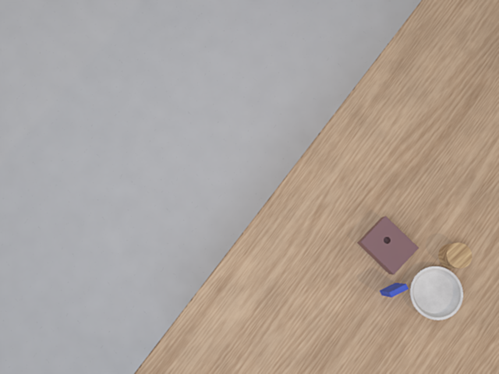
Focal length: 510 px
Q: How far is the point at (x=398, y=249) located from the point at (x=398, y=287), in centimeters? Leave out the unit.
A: 6.1
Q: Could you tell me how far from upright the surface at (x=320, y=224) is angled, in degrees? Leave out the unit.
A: 90
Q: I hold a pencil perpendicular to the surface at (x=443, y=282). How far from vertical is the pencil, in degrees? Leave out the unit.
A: 0
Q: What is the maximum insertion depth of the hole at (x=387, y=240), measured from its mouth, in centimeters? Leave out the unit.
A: 1.6
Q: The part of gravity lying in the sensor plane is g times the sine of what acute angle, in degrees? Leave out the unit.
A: 9
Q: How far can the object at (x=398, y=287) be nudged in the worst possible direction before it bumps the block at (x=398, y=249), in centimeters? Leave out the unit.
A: 1.5
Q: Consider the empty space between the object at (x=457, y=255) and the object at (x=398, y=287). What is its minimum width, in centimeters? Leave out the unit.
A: 7.8
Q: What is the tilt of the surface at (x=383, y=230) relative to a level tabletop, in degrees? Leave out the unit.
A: 0
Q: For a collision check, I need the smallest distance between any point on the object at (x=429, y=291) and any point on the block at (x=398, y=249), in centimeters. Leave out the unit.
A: 2.7
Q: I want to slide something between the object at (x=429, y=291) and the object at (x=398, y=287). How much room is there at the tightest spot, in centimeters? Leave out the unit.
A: 1.5
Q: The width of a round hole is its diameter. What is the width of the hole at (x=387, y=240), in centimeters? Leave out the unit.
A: 1.1
